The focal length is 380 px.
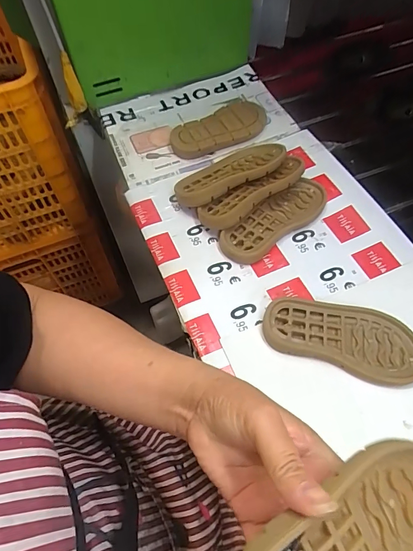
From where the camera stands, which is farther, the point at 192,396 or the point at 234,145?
the point at 234,145

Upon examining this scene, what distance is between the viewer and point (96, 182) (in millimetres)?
700

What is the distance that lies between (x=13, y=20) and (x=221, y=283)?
0.516 meters

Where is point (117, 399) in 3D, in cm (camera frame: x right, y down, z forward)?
(-6.6, 9.2, 27.8)

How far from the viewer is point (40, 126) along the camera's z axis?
696 mm

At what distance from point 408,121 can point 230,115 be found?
27.3cm

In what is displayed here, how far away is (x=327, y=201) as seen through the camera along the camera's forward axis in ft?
1.444

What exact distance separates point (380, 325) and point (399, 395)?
64mm

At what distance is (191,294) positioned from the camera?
1.261ft

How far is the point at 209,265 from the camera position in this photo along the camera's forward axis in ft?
1.328

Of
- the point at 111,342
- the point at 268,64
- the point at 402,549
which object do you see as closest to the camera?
the point at 402,549

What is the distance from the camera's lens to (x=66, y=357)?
293 millimetres

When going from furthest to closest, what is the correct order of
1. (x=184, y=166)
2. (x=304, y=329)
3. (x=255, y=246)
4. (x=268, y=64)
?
(x=268, y=64)
(x=184, y=166)
(x=255, y=246)
(x=304, y=329)

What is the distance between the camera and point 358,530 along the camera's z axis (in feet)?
0.635

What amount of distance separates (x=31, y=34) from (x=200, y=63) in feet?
0.898

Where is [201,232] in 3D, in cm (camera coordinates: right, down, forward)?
(-0.5, -4.9, 42.8)

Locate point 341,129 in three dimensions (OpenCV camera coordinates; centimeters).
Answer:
(21.7, -23.5, 60.5)

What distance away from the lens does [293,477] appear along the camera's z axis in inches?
7.36

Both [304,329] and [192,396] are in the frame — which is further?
[304,329]

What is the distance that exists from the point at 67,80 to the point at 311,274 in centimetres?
41.9

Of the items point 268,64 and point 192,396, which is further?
point 268,64

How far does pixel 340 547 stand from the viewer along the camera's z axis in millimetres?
185

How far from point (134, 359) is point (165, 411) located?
0.046 m
